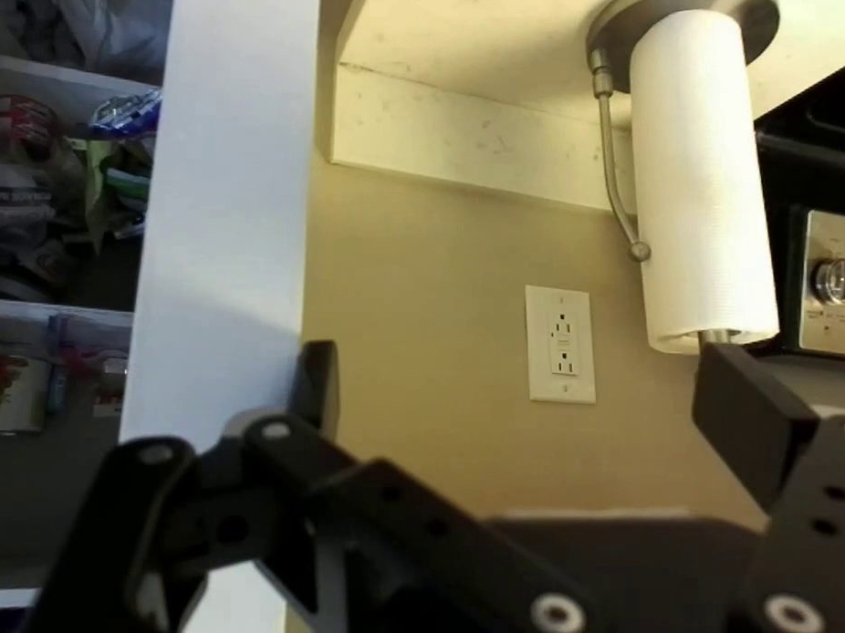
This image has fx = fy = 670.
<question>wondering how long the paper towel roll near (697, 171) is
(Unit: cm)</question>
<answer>29.1cm end to end.</answer>
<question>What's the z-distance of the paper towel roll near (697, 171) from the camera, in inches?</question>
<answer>I'd say 22.6in.</answer>
